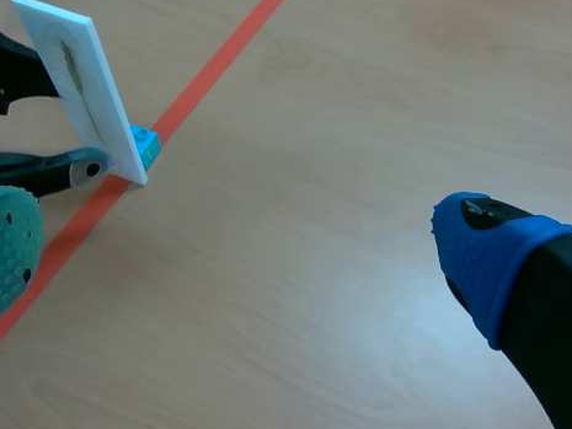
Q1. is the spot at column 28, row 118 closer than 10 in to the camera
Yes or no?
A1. No

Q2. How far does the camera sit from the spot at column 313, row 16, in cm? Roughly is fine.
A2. Approx. 48 cm

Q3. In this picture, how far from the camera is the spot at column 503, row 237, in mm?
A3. Approx. 91 mm

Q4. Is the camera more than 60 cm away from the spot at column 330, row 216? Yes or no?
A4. No

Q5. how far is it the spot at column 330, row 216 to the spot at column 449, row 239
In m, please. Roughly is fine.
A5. Approx. 0.26 m

